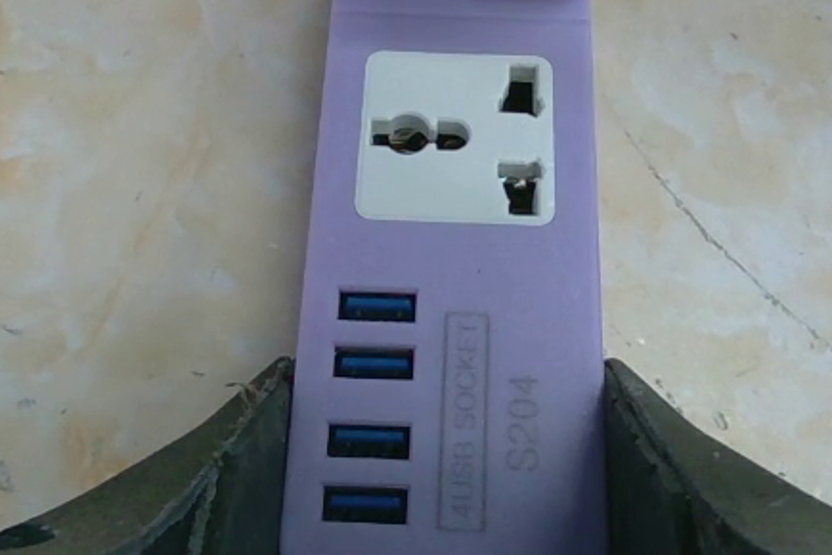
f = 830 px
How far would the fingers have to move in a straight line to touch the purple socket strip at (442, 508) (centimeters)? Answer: 3.1
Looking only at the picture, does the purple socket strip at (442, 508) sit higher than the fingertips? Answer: no
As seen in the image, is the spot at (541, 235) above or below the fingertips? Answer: above
